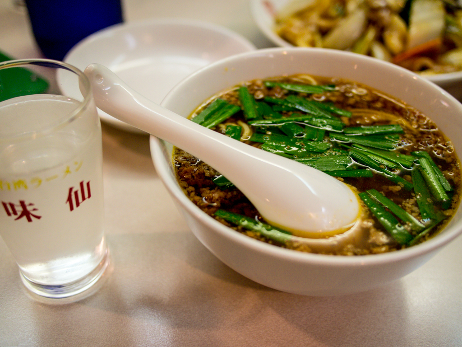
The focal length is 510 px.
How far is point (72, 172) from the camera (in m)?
0.207
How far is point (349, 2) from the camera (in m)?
0.375
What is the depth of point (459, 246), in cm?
26.1
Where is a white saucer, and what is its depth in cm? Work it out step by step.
Location: (154, 54)
Endpoints: (58, 76), (249, 41)
Size in the image = √((249 - 58)² + (76 - 41)²) = 194 px
Physical size ≈ 14.0 cm
Depth = focal length · physical size / size in the image = 510 · 14.0 / 194 = 36.8 cm
